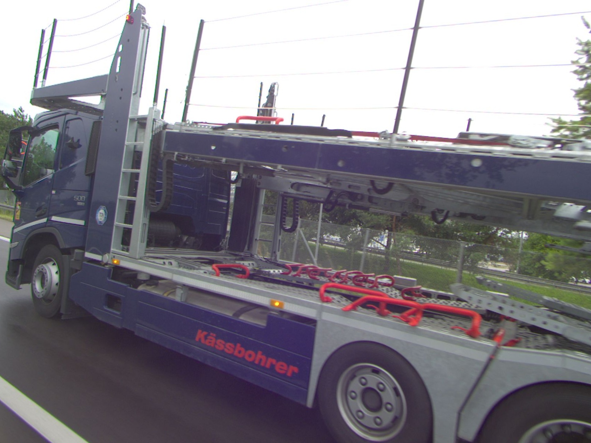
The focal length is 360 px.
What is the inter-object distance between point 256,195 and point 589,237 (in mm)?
4301

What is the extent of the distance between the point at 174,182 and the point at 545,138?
372cm

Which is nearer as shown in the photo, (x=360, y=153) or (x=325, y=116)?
(x=360, y=153)

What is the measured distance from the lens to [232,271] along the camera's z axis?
4341 millimetres

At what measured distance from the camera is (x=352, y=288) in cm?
431

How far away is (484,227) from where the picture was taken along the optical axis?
13.6 ft

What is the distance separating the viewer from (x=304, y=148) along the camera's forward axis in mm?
2681

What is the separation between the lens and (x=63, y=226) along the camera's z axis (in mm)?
4440

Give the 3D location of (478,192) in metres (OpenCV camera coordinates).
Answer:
(1.14, -0.17, 2.25)

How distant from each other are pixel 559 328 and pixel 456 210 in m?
1.62

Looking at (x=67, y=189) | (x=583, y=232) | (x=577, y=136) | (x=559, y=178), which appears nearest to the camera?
(x=559, y=178)

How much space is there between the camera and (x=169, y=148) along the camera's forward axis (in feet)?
11.6

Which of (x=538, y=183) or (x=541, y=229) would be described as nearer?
(x=538, y=183)

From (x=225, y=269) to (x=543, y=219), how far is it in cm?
352

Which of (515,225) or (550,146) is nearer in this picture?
(550,146)

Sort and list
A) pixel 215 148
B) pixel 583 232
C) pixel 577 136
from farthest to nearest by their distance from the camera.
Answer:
pixel 583 232 → pixel 215 148 → pixel 577 136

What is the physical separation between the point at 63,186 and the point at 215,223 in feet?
6.32

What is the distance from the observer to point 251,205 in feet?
18.8

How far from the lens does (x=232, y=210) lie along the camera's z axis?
5.38 meters

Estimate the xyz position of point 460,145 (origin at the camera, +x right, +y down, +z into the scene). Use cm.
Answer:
(98, -44, 217)

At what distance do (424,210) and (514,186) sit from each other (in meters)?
2.62

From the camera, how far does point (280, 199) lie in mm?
5693

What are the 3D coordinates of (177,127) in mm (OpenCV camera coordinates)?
(-1174, -897, 3664)
